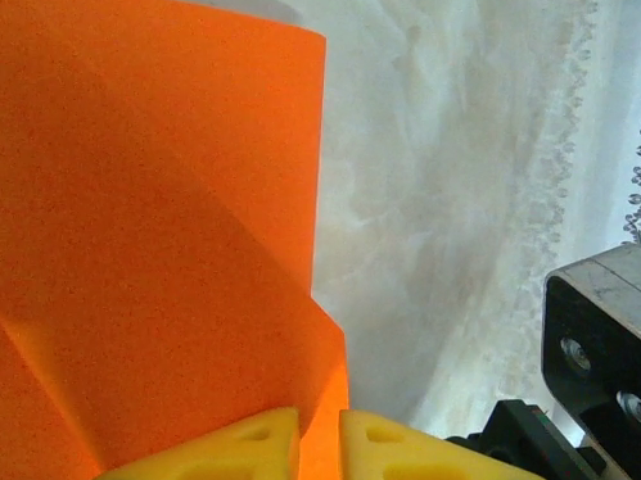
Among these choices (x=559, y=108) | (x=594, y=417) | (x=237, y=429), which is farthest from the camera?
(x=559, y=108)

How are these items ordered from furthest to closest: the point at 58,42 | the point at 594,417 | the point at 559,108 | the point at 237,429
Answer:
the point at 559,108
the point at 594,417
the point at 237,429
the point at 58,42

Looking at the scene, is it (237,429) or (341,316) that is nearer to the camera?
(237,429)

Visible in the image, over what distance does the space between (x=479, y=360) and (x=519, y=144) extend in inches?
4.58

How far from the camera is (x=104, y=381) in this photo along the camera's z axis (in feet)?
0.222

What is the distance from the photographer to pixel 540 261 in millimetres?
372

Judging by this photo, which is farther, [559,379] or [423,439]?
[559,379]

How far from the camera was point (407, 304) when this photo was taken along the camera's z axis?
0.174 metres

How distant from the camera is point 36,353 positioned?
2.40 inches

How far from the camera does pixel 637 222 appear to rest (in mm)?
621

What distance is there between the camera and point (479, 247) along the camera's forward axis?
0.235 m

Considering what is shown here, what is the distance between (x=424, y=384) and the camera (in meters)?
0.200

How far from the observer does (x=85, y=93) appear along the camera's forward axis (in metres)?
0.061

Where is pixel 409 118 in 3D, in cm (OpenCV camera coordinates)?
(2.7, -3.6, 15.3)

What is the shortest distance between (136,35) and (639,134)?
703 millimetres

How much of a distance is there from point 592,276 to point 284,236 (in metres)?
0.069

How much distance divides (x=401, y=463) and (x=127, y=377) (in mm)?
40

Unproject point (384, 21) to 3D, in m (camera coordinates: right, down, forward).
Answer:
(0.017, -0.057, 0.133)

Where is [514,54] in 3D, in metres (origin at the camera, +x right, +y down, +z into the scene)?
(0.091, -0.087, 0.238)

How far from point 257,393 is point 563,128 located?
13.67 inches

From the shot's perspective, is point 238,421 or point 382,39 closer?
point 238,421

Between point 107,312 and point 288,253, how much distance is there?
0.131 feet

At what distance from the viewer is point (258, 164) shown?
0.290 feet
